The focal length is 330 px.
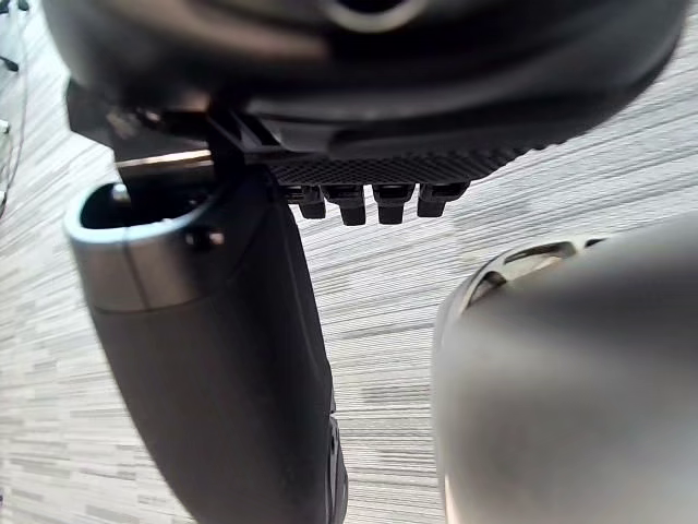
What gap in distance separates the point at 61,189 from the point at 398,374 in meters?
1.460

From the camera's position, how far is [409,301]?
2.038 ft

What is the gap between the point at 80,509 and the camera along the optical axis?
1017mm

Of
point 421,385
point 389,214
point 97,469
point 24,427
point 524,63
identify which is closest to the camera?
point 524,63

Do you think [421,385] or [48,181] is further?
[48,181]

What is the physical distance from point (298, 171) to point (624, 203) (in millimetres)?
580

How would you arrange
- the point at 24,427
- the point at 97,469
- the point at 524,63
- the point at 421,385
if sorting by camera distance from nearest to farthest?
the point at 524,63 < the point at 421,385 < the point at 97,469 < the point at 24,427

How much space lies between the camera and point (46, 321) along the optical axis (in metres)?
1.215

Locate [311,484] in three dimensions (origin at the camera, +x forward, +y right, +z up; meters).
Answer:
(0.065, -0.009, -0.043)

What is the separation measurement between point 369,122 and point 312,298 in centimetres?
4.7

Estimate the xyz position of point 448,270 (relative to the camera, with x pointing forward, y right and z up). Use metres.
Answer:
(0.591, 0.167, -0.007)

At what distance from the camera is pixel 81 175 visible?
1198 millimetres

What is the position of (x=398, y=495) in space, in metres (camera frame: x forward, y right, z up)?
(0.605, 0.079, -0.420)

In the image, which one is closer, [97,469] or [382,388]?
[382,388]

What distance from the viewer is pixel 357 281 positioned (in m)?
0.674

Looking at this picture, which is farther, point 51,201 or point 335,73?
point 51,201

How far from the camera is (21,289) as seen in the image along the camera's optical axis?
1342 millimetres

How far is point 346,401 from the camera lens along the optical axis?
664 mm

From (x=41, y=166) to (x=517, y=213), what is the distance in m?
1.814

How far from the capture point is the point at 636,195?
472 mm

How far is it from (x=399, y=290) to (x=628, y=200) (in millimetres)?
376

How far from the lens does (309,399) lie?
0.065 m

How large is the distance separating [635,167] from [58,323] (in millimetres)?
1665
